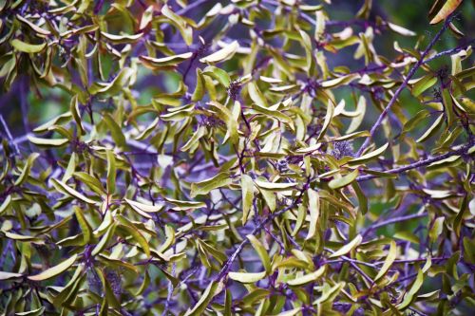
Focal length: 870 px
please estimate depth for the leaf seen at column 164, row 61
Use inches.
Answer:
I'd estimate 41.9 in.
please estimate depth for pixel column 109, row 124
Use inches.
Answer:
I'd estimate 44.4 in.
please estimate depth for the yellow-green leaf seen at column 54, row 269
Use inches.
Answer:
I'd estimate 37.9 in.
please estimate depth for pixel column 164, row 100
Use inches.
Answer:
I'd estimate 43.5 in.
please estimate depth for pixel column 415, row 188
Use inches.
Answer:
I'd estimate 48.1 in.
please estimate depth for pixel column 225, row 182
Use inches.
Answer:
I'd estimate 38.7 in.
